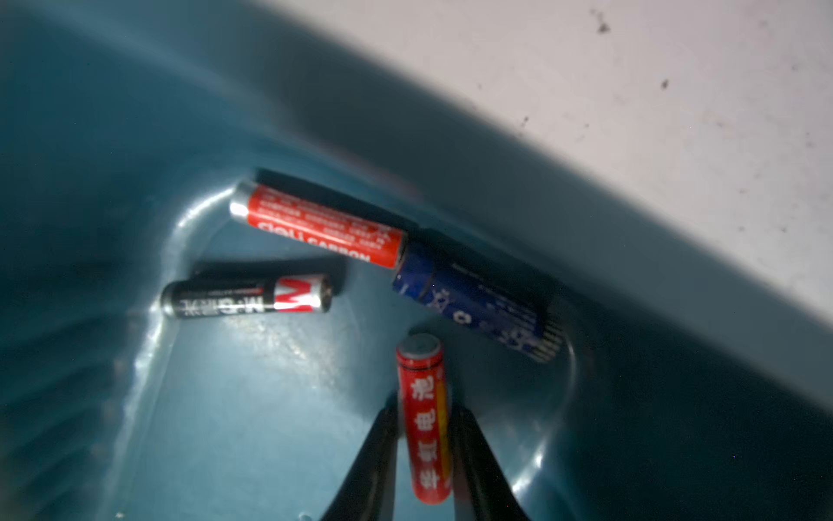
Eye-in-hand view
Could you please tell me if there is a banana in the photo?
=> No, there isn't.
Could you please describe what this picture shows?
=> A dark gripper reaches into a blue-green container holding four batteries, with a red one between its fingers.
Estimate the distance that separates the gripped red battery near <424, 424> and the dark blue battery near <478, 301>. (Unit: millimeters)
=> 36 millimetres.
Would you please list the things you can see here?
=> There are red, blue and black batteries, a blue-green container, dark gripper fingers and a pale speckled surface.
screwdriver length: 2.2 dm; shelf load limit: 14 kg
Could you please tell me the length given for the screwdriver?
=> 2.2 dm
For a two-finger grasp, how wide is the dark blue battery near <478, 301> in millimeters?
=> 12 millimetres.
